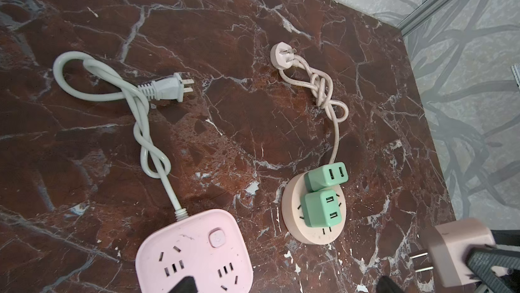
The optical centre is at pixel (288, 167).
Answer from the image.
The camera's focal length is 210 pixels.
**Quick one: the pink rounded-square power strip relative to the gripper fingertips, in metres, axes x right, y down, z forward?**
(-0.090, 0.023, 0.121)

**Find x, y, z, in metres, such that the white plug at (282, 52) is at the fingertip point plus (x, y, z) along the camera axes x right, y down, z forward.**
(-0.009, -0.219, 0.236)

